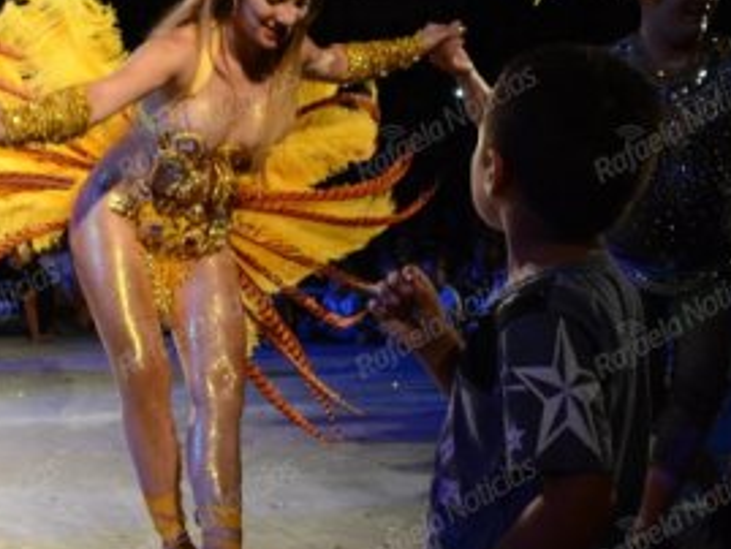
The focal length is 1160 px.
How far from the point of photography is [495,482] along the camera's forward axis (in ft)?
5.37

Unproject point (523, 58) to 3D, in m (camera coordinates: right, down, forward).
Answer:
(0.23, -0.32, 1.75)

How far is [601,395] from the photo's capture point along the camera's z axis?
156 centimetres

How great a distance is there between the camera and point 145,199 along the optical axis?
319 centimetres

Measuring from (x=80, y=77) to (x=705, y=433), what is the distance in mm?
2305

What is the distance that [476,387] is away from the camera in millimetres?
1694

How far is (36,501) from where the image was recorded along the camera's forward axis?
4416 millimetres

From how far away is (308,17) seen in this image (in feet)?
11.0

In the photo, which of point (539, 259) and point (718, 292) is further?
point (718, 292)

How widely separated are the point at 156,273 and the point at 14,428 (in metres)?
2.94

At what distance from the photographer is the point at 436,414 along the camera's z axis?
6.99 metres

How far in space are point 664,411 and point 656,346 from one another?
20 centimetres

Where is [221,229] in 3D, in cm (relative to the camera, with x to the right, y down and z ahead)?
(-41, -13, 327)

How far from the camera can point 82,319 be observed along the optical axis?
10681mm

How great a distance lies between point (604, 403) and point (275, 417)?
4.99 m

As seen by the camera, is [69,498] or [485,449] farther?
[69,498]

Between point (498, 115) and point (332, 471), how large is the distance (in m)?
3.73

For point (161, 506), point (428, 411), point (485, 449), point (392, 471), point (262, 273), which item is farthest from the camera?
point (428, 411)

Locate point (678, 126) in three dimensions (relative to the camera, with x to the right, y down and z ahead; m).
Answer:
(0.96, -0.47, 3.77)

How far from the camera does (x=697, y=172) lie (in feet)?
12.5

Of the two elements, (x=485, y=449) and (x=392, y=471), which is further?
(x=392, y=471)

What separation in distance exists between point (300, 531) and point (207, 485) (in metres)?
1.24

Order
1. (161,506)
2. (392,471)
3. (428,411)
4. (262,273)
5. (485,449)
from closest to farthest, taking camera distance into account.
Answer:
(485,449) < (161,506) < (262,273) < (392,471) < (428,411)
